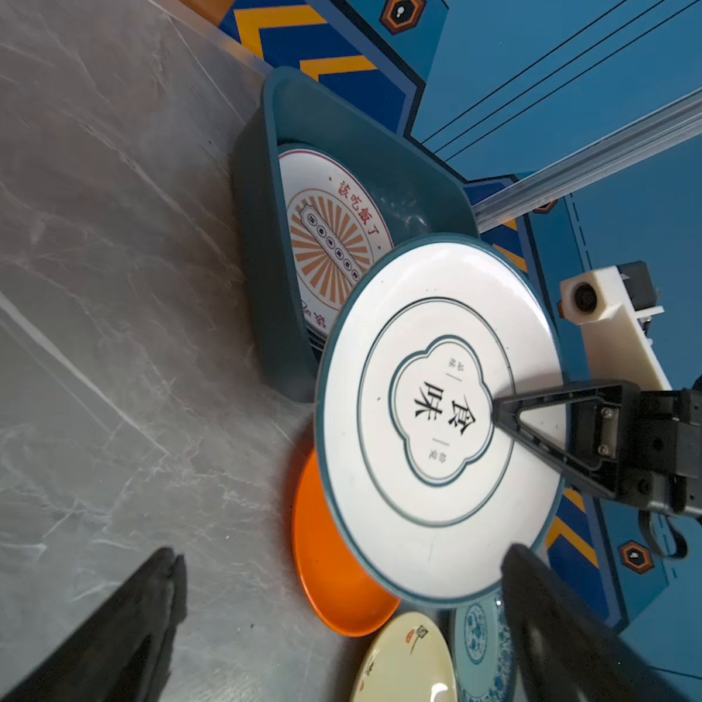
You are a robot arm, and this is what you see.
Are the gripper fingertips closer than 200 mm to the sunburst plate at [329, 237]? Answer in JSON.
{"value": false}
